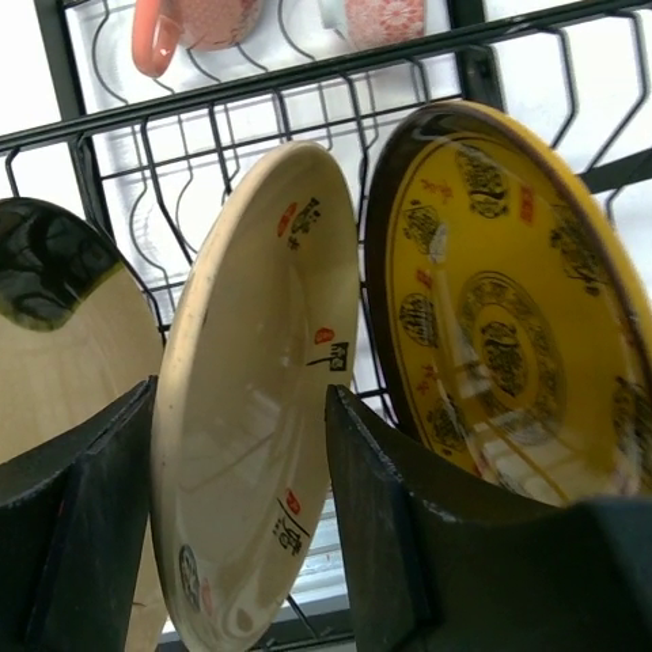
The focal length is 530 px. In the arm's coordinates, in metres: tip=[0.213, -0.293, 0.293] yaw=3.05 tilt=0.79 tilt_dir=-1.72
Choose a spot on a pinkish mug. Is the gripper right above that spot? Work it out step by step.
Pinkish mug: pixel (200, 21)
Spot straight below the gripper: (243, 378)
Offset right in the image ≈ -0.027 m
Offset up in the image ≈ 0.196 m
Image right, in the arm's axes = (cos(yaw), sin(yaw)) = (cos(3.05), sin(3.05)) = (-0.996, 0.091)
Image up, in the arm's axes = (-sin(yaw), cos(yaw)) = (-0.091, -0.996)
Move = offset right * image right + offset up * image up = -0.027 * (-0.996, 0.091) + 0.196 * (-0.091, -0.996) = (0.009, -0.198) m
Goal = tip + move = (0.213, -0.293) + (0.009, -0.198) = (0.222, -0.491) m
Distance to move = sqrt(0.009^2 + (-0.198)^2) = 0.198 m
Lined up (within 0.02 m)? 0.198 >= 0.02, so no
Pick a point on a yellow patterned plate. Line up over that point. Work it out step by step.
Yellow patterned plate: pixel (511, 313)
Spot straight below the gripper: (243, 378)
Offset right in the image ≈ 0.079 m
Offset up in the image ≈ 0.022 m
Image right, in the arm's axes = (cos(yaw), sin(yaw)) = (cos(3.05), sin(3.05)) = (-0.996, 0.091)
Image up, in the arm's axes = (-sin(yaw), cos(yaw)) = (-0.091, -0.996)
Move = offset right * image right + offset up * image up = 0.079 * (-0.996, 0.091) + 0.022 * (-0.091, -0.996) = (-0.081, -0.015) m
Goal = tip + move = (0.213, -0.293) + (-0.081, -0.015) = (0.132, -0.308) m
Distance to move = sqrt((-0.081)^2 + (-0.015)^2) = 0.082 m
Lined up already (within 0.02 m)? 0.082 >= 0.02, so no
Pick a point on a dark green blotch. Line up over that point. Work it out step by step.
Dark green blotch: pixel (45, 266)
Spot straight below the gripper: (243, 378)
Offset right in the image ≈ -0.063 m
Offset up in the image ≈ 0.035 m
Image right, in the arm's axes = (cos(yaw), sin(yaw)) = (cos(3.05), sin(3.05)) = (-0.996, 0.091)
Image up, in the arm's axes = (-sin(yaw), cos(yaw)) = (-0.091, -0.996)
Move = offset right * image right + offset up * image up = -0.063 * (-0.996, 0.091) + 0.035 * (-0.091, -0.996) = (0.060, -0.041) m
Goal = tip + move = (0.213, -0.293) + (0.060, -0.041) = (0.273, -0.334) m
Distance to move = sqrt(0.060^2 + (-0.041)^2) = 0.073 m
Lined up already (within 0.02 m)? 0.073 >= 0.02, so no
